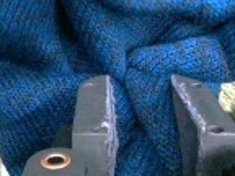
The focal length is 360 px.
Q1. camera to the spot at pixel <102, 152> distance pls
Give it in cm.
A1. ~7.7 centimetres.

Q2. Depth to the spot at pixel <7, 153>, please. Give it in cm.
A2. ~10.6 centimetres.

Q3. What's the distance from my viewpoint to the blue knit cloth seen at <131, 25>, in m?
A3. ~0.101 metres.

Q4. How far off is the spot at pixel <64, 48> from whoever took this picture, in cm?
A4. ~10.8 centimetres.

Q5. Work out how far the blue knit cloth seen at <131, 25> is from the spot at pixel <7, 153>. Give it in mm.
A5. ~53 millimetres.

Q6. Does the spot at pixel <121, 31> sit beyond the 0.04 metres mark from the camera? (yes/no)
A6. Yes.

